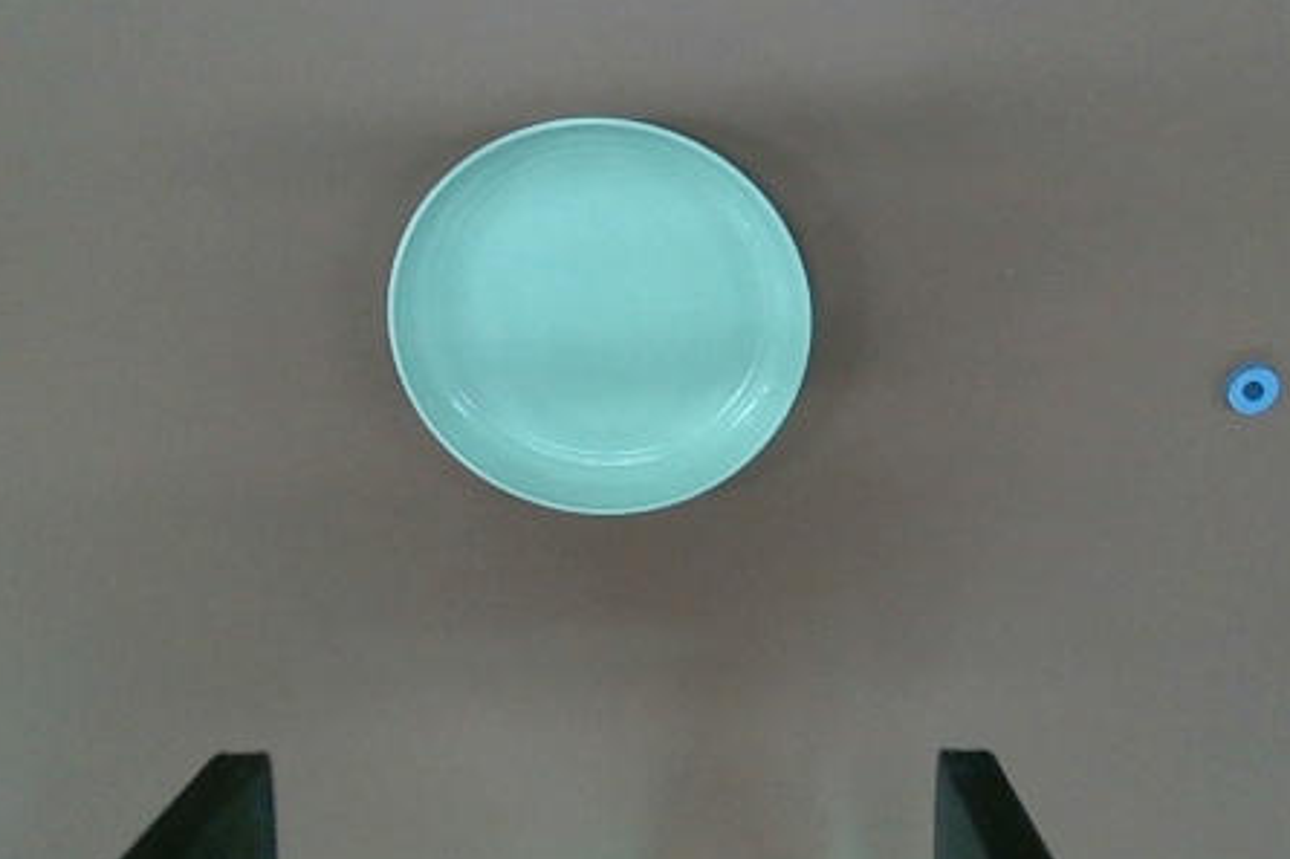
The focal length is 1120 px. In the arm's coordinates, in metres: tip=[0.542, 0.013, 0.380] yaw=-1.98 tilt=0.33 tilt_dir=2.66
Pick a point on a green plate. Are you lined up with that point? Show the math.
Green plate: pixel (597, 287)
Where the gripper would land: (673, 155)
Offset right in the picture ≈ -0.038 m
Offset up in the picture ≈ -0.066 m
Picture right, in the arm's axes = (cos(yaw), sin(yaw)) = (cos(-1.98), sin(-1.98)) = (-0.398, -0.917)
Picture up, in the arm's axes = (-sin(yaw), cos(yaw)) = (0.917, -0.398)
Move = offset right * picture right + offset up * picture up = -0.038 * (-0.398, -0.917) + (-0.066) * (0.917, -0.398) = (-0.045, 0.061) m
Goal = tip + move = (0.542, 0.013) + (-0.045, 0.061) = (0.497, 0.074) m
Distance to move = sqrt((-0.045)^2 + 0.061^2) = 0.076 m
Lined up (within 0.02 m)? 0.076 >= 0.02, so no
